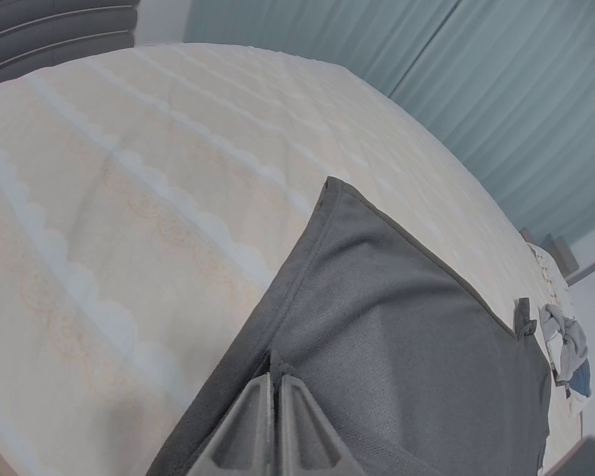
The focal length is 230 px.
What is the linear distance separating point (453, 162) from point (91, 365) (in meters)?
1.070

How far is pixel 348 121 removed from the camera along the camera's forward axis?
1.276ft

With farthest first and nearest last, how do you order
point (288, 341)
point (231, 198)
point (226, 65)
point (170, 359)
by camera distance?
point (226, 65) → point (231, 198) → point (288, 341) → point (170, 359)

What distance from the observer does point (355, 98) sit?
1.873ft

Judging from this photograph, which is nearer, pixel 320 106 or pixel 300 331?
pixel 300 331

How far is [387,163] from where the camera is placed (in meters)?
0.345

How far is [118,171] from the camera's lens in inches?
4.92

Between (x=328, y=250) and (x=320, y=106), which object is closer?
(x=328, y=250)

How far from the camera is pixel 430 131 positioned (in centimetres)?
126.9

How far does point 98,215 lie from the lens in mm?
102

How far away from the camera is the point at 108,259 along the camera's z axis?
0.303 feet

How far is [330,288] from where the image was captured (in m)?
0.141

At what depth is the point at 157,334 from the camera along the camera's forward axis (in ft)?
0.280

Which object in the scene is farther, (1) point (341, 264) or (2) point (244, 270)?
(1) point (341, 264)

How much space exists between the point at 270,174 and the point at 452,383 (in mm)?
232

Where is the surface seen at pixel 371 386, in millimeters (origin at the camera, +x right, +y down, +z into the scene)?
(45, 84, 112)

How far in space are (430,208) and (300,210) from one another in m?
0.253

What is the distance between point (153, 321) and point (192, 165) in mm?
118

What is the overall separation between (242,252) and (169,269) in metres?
0.044

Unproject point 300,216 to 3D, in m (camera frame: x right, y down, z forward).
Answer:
(0.003, -0.017, 0.177)

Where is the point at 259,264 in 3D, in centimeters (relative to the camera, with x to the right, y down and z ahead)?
(-2.3, 1.6, 13.5)

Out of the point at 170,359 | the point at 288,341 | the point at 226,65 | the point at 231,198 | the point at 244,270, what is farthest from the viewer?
the point at 226,65

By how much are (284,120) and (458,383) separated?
1.094 ft
